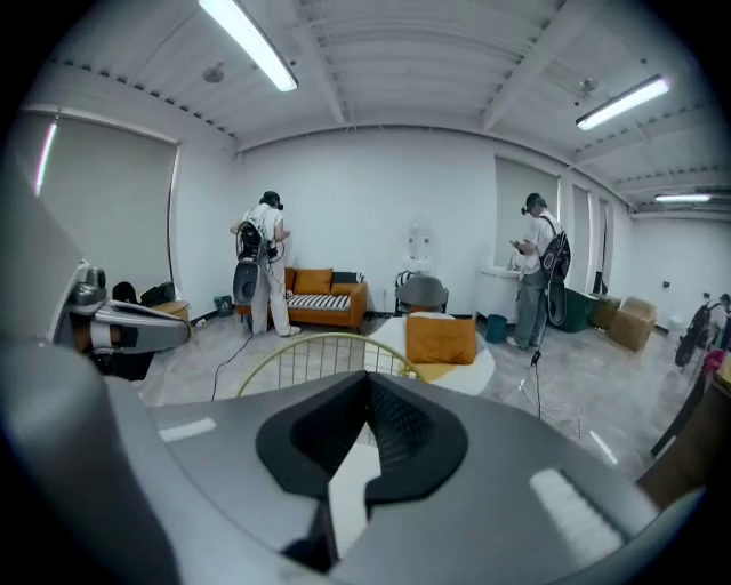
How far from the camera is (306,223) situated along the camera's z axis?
228.3 centimetres

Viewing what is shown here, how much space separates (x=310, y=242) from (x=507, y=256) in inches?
112.28

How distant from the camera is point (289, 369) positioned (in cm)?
129.3

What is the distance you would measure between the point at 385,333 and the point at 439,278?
4.326 ft

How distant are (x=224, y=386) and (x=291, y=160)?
290.3 cm

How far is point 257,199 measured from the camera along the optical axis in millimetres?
2273

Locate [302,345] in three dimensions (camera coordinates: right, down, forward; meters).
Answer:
(-0.700, 0.584, 1.670)

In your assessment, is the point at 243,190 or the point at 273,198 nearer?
the point at 273,198

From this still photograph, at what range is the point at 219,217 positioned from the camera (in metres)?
2.099

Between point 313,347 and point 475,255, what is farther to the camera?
point 475,255

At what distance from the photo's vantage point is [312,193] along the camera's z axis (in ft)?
7.182

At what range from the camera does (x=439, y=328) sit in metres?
1.240

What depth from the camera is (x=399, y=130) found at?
187.3 centimetres

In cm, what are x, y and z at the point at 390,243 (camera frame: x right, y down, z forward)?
(26.6, -59.8, 223.1)

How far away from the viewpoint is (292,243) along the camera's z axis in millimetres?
2361

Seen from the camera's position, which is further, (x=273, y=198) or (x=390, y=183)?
(x=390, y=183)

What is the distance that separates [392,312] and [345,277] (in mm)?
824

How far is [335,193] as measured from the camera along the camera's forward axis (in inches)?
85.13

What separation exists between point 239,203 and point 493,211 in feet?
12.886

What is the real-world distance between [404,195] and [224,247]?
287.3 centimetres

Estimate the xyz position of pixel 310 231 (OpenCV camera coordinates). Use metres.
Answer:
(-0.845, -0.818, 2.302)
